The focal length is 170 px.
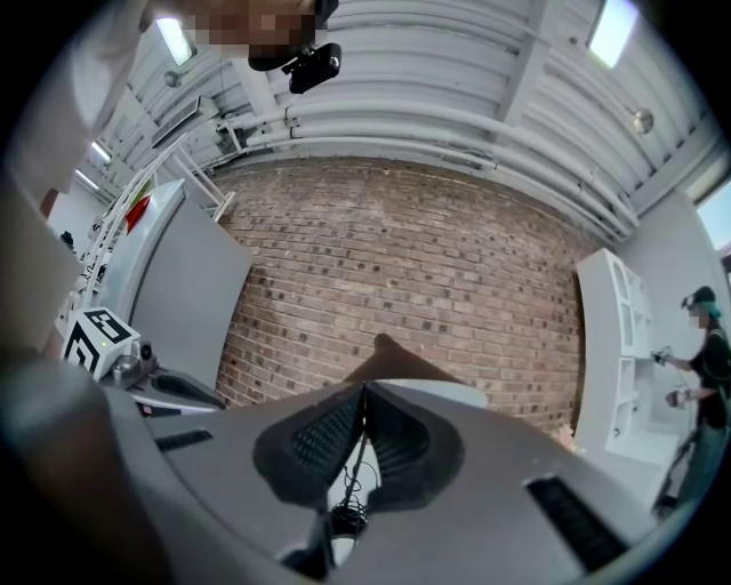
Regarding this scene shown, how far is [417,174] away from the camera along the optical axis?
1097 mm

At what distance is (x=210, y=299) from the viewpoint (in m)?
0.624

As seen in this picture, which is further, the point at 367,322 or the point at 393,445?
the point at 367,322

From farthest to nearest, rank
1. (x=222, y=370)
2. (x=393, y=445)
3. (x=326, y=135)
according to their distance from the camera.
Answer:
(x=326, y=135) → (x=222, y=370) → (x=393, y=445)

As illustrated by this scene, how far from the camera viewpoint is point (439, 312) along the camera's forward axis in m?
0.795

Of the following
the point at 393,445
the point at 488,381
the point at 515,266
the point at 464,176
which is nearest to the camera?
the point at 393,445

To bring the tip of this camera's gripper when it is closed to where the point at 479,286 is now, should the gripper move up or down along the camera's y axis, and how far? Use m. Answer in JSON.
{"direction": "up", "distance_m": 0.095}

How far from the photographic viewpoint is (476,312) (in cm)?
78.3

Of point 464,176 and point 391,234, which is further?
point 464,176

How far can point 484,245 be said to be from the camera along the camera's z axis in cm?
89.4

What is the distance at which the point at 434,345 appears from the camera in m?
0.751

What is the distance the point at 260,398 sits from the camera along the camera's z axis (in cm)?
71.2

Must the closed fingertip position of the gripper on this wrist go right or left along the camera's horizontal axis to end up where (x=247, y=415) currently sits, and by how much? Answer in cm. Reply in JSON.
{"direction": "left", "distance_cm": 3.8}

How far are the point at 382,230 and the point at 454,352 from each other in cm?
74.4

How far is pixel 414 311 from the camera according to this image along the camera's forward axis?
804 millimetres

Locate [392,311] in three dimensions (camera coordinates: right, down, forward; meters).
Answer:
(0.125, 0.082, 0.810)

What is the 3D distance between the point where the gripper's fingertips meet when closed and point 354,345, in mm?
691

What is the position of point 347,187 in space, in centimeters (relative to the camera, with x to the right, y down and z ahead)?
(-12.4, -72.8, 107.3)

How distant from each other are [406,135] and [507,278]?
3.725 feet

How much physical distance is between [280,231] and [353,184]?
58.9cm

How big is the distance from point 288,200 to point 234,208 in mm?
517

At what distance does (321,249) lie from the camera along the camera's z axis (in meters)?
0.930

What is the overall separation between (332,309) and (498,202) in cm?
136.6

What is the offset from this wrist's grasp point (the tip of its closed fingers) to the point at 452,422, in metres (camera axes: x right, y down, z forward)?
(0.040, -0.005, -0.055)

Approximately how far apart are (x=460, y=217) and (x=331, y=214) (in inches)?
31.94

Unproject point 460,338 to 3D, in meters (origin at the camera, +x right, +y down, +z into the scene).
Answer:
(0.453, 0.213, 0.751)

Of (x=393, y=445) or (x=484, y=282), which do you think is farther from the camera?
(x=484, y=282)
